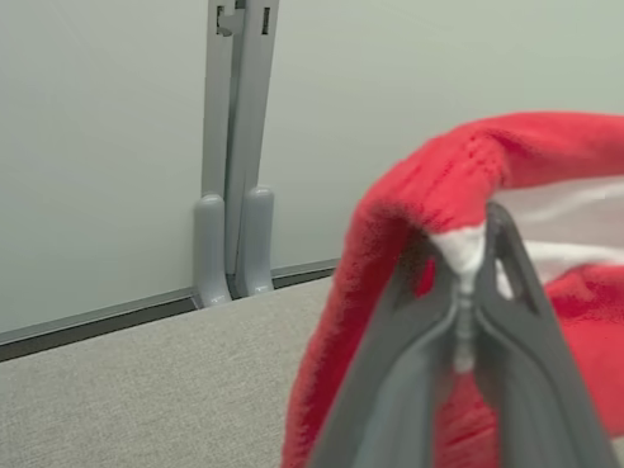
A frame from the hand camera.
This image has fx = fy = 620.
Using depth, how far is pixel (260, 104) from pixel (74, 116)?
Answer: 0.216m
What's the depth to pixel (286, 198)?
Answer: 0.942m
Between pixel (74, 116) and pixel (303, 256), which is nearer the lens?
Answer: Pixel (74, 116)
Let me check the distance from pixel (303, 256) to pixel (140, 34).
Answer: 0.448m
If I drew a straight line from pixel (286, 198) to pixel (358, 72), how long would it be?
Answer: 0.218m
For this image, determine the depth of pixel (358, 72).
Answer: 0.847m
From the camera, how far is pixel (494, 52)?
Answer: 0.912m
